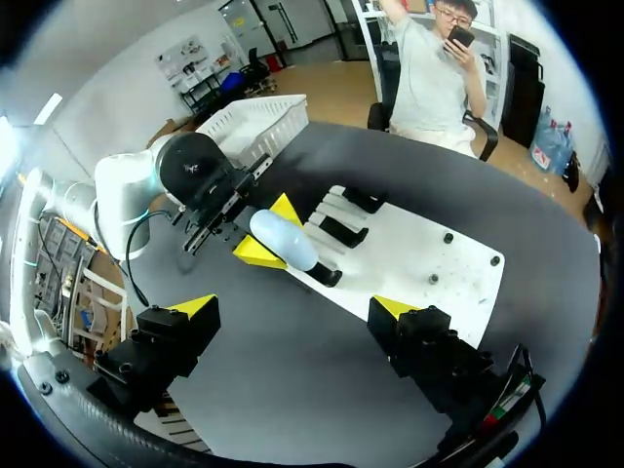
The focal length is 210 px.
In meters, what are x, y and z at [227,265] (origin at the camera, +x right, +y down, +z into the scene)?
(-0.124, 0.065, 0.333)

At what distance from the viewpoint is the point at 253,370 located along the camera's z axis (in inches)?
8.91

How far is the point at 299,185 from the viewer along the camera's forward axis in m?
0.37

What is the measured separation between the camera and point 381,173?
0.33 m

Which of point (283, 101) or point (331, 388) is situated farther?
point (283, 101)

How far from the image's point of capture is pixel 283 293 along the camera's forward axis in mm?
274

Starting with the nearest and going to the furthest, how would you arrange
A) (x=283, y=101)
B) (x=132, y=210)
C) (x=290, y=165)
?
(x=132, y=210) < (x=290, y=165) < (x=283, y=101)

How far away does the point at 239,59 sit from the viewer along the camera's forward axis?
3.36 meters

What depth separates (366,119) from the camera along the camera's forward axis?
1.62 m

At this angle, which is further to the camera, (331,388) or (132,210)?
(132,210)

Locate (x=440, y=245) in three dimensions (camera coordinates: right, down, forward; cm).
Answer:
(18.1, 2.3, 22.4)

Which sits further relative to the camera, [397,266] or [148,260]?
[148,260]

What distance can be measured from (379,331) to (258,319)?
21.6 centimetres

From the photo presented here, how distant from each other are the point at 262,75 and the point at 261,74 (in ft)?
0.09

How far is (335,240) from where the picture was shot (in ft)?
0.93

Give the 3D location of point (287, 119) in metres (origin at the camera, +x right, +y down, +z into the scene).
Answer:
(-0.031, -0.245, 0.421)

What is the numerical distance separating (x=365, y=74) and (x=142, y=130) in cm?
391.3

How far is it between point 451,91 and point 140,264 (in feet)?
4.11

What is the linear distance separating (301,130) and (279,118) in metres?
0.10

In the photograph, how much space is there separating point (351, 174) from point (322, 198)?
0.07 m

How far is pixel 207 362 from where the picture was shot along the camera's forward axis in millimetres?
249

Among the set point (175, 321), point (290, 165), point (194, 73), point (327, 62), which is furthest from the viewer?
point (327, 62)

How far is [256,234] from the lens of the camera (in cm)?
14.1
